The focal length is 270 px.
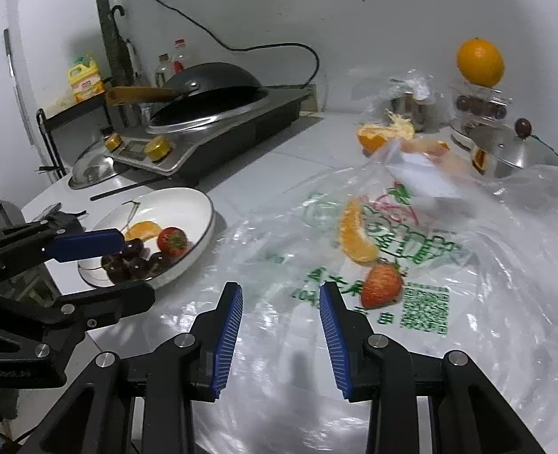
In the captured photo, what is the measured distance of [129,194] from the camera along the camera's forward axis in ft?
1.492

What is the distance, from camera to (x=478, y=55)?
0.295 meters

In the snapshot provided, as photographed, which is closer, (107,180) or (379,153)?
(379,153)

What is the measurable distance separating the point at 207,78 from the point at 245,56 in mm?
243

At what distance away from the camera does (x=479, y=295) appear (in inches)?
7.29

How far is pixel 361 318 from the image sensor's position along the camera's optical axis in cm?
9.4

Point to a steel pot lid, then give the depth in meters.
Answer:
[505, 150], 0.259 meters

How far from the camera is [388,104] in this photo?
487 mm

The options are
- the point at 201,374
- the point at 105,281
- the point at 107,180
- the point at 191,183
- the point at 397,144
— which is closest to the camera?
the point at 201,374

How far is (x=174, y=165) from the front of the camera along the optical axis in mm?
343

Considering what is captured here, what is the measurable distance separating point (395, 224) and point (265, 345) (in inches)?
6.83

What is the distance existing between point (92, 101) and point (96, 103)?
0.029 meters

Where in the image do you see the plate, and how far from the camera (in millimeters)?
(192, 203), 341 millimeters

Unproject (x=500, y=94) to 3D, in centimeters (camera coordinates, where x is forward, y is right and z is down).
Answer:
(31.9, 39.5, -23.1)

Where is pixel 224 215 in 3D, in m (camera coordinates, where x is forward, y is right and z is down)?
(0.350, -0.070, -0.015)

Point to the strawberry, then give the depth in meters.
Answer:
(382, 284), 0.197 meters

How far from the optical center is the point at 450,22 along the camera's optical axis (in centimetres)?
37.0

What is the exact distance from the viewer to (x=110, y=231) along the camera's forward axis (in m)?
0.166

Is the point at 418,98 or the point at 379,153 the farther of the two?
the point at 418,98
